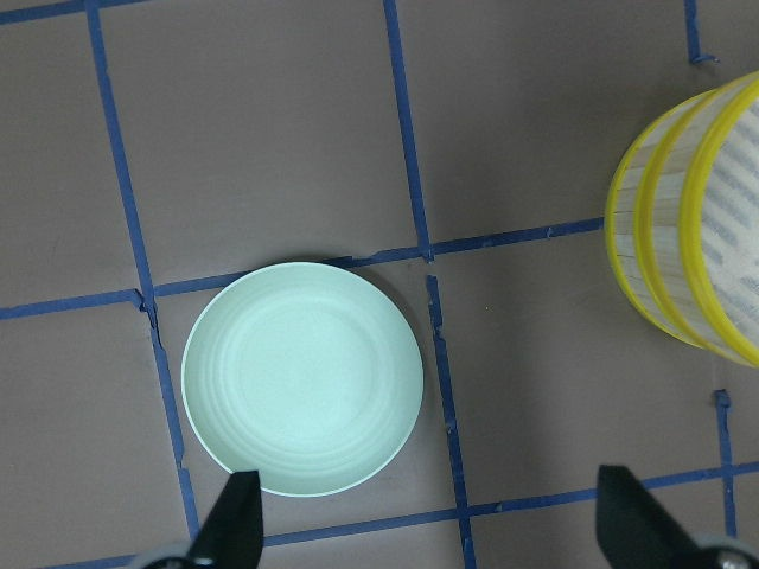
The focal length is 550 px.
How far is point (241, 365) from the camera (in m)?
0.484
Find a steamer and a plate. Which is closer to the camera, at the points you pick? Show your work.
Steamer: pixel (664, 272), depth ≈ 39.0 cm
Plate: pixel (301, 377), depth ≈ 48.7 cm
Compare the depths: 39.0 < 48.7
Closer to the camera: steamer
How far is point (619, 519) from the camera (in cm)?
13.4
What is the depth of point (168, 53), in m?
0.460
